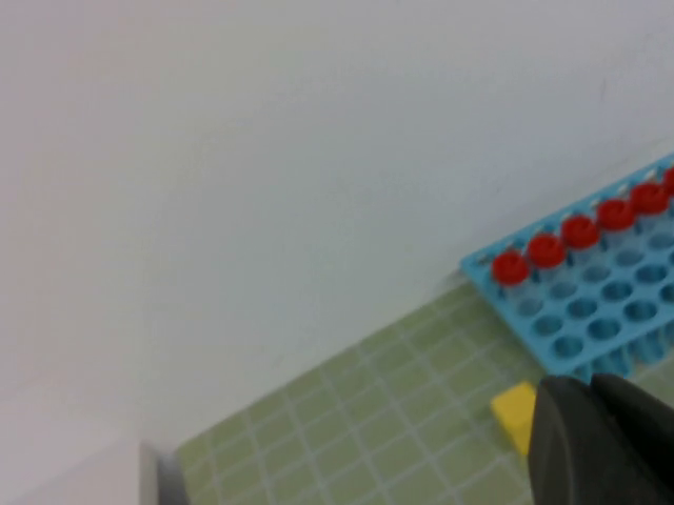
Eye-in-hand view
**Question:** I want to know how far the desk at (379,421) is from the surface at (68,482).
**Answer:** 0.351 m

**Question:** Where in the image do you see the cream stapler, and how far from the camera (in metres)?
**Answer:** not in the image

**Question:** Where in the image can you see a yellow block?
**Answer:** (514,413)

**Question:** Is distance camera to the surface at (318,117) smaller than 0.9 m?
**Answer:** yep

